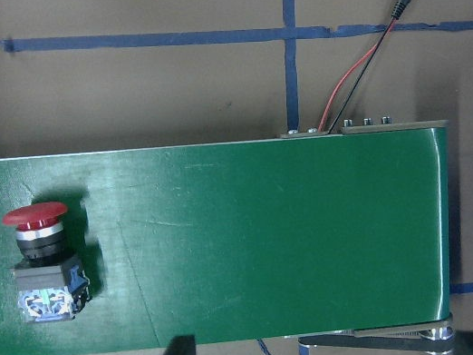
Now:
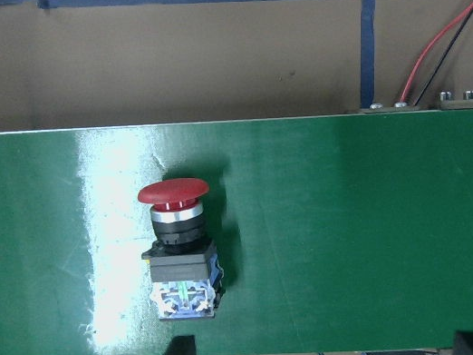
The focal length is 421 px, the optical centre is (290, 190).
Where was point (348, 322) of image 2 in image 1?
[277, 313]
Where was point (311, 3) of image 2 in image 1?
[242, 46]
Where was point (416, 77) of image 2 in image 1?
[333, 106]
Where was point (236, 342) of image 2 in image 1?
[183, 335]
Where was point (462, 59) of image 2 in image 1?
[370, 90]
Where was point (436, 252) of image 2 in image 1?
[347, 251]
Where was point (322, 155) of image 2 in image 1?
[249, 174]
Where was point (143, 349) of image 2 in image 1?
[102, 345]
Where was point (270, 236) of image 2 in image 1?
[209, 242]
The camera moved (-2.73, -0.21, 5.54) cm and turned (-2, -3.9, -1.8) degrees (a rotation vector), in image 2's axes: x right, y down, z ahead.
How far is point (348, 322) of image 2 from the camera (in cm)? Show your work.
In image 1: (277, 313)
Lens distortion: small
With the camera's turn undone = (277, 313) rotated by (2, 3.9, 1.8) degrees = (302, 297)
Parallax in x = 302 − 348 = -46 px
Pixels from centre = 302 − 290 = 12 px
Depth = (focal length × move right − pixels from centre × move ahead) ÷ parallax = (421 × (-2.73) − 12 × 5.54) ÷ (-46) = (-1149.33 − 66.48) ÷ (-46) = -1215.81 ÷ (-46) = 26.4 cm
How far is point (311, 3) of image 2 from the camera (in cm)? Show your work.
In image 1: (242, 46)
Lens distortion: small
With the camera's turn undone = (242, 46) rotated by (2, 3.9, 1.8) degrees = (275, 29)
Parallax in x = 275 − 311 = -36 px
Pixels from centre = 275 − 290 = -15 px
Depth = (focal length × move right − pixels from centre × move ahead) ÷ parallax = (421 × (-2.73) − (-15) × 5.54) ÷ (-36) = (-1149.33 − (-83.1)) ÷ (-36) = -1066.23 ÷ (-36) = 29.6 cm
